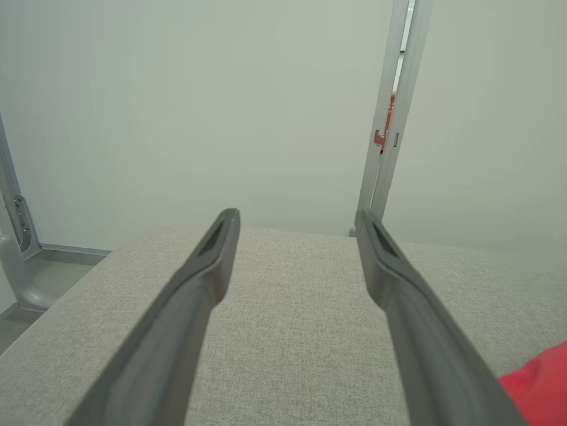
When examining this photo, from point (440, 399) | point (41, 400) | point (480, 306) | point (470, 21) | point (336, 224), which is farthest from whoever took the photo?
point (336, 224)

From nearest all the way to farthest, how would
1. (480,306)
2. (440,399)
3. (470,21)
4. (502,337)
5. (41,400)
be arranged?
(440,399) → (41,400) → (502,337) → (480,306) → (470,21)

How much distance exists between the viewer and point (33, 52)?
0.662 meters

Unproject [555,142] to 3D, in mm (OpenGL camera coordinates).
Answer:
(653, 169, -655)

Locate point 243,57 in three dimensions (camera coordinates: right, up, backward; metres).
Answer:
(-0.091, 0.350, -0.638)

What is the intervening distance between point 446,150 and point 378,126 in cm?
18.0

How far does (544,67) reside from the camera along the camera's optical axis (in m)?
0.592

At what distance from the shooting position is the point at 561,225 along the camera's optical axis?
0.738 metres

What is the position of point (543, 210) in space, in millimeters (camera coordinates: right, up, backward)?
(682, 6, -726)

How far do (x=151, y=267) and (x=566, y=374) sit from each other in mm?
427

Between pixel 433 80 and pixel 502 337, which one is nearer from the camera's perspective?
pixel 502 337

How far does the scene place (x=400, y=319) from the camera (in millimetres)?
71

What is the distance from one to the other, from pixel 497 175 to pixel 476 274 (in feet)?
1.431

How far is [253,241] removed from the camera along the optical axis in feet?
1.475

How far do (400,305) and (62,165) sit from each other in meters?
0.966

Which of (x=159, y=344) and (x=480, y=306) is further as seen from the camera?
(x=480, y=306)

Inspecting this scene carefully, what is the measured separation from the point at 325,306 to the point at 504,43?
683mm

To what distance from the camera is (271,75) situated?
2.132 ft

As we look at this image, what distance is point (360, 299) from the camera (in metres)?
0.338

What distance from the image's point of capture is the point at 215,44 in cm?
63.1

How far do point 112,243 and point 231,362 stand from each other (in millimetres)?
778

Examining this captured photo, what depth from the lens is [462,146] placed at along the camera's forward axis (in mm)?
680
